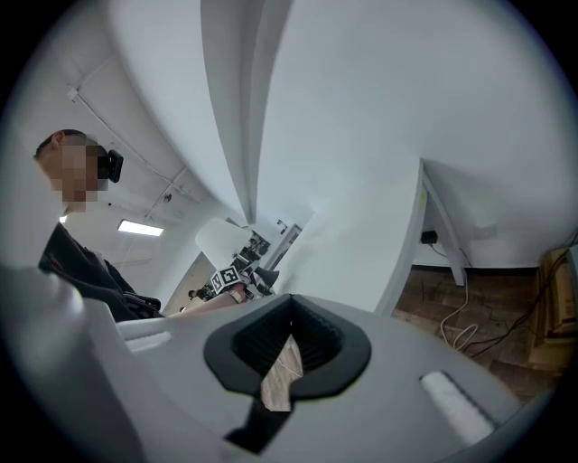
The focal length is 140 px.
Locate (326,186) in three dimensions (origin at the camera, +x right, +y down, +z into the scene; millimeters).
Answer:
(185, -225, 714)

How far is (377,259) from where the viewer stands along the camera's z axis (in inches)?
10.37

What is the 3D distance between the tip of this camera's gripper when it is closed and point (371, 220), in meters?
0.367

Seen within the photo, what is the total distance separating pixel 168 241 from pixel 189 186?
1863 mm

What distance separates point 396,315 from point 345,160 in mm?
967

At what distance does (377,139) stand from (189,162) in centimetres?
240.4

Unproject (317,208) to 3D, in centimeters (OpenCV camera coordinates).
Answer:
(18.2, -14.4, 98.0)

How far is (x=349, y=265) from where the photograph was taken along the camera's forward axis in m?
0.335

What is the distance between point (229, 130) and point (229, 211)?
11.710 ft

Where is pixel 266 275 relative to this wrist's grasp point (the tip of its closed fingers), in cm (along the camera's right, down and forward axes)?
(-10.2, 14.9, 45.3)

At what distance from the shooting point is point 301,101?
0.376 m

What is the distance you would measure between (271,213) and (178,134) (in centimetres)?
143.8

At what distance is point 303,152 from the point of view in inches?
23.39

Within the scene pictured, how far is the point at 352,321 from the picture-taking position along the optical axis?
66 mm

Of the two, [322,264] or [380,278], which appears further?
[322,264]

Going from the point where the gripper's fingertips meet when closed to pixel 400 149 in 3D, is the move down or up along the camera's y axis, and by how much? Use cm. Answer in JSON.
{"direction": "up", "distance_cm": 29.3}

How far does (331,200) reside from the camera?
0.786m

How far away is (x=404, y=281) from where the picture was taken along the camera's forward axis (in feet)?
0.738

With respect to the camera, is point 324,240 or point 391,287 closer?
point 391,287

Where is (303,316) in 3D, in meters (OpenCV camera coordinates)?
(0.008, 0.064, 0.088)

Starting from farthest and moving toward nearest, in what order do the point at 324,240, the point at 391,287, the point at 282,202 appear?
1. the point at 282,202
2. the point at 324,240
3. the point at 391,287

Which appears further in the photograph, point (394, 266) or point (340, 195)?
point (340, 195)

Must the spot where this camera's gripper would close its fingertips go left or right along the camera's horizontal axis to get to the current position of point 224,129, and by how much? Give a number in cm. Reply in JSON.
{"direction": "left", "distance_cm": 33.6}

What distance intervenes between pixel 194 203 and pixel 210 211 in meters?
0.566

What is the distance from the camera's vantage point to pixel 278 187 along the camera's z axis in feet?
3.536

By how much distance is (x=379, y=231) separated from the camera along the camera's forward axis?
1.026 feet

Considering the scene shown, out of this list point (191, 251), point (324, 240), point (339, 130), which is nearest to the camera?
point (339, 130)
